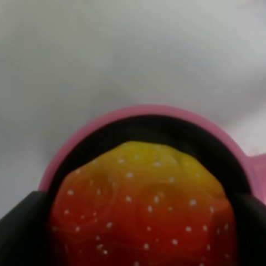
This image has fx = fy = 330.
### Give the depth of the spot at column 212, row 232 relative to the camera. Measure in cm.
Its depth is about 8.9 cm.

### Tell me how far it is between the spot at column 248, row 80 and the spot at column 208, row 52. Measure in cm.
Estimated: 2.5 cm.

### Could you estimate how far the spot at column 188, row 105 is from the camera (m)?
Looks like 0.166 m.

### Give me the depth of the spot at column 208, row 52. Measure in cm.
The depth is 16.6 cm.

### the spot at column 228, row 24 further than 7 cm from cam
yep

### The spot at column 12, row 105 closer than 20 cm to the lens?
yep

